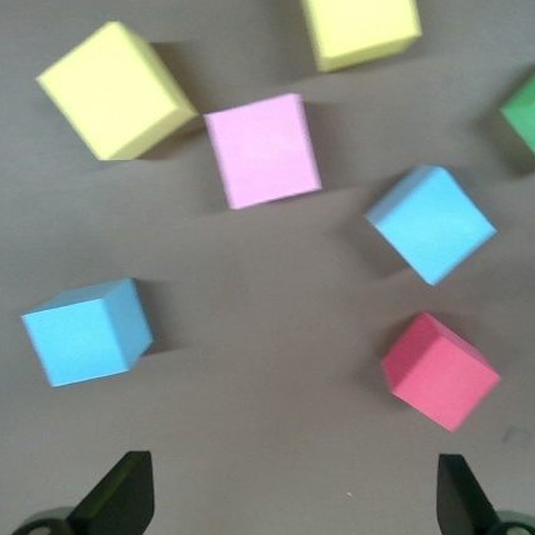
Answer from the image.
**To reach the light blue block at <428, 218>, which way would the pink block at <261, 139> need to slide across the image, right or left?**
Right.

**To avoid a collision with the yellow cube at <111, 86>, should the gripper sidestep left or right?**
Right.

**Would the gripper fingertips overshoot the light blue block at <428, 218> given a forward move of 0.3 m? True or false?**
True.

**Which vertical direction in the frame gets the light blue block at <428, 218> over to the yellow cube at <111, 86>?**
Up.

